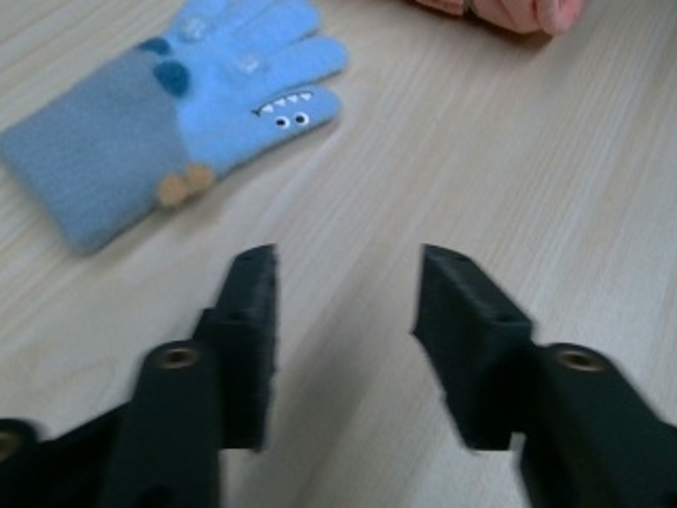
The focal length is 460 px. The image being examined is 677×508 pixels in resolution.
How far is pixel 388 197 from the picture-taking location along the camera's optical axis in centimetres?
16.0

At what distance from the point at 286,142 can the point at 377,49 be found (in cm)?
6.4

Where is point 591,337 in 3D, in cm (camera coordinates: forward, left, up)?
(14.4, -7.6, -2.5)

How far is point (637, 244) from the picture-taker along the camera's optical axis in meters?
0.161

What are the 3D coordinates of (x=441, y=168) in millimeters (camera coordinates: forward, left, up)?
(168, -37, 31)

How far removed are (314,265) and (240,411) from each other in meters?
0.075

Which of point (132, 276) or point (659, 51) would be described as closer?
point (132, 276)

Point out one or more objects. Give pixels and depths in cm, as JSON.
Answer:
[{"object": "small blue glove", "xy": [178, 117], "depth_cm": 15.6}]

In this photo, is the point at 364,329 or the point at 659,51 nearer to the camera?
the point at 364,329

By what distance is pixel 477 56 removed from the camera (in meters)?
0.198

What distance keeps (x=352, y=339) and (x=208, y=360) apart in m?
0.074

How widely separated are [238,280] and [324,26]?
15.4 centimetres

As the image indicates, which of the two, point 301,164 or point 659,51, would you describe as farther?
point 659,51

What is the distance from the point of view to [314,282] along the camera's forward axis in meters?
0.143

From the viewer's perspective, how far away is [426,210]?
0.523 ft

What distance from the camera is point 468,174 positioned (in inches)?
6.62

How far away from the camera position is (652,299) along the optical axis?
5.97 inches

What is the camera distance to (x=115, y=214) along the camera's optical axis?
137 millimetres
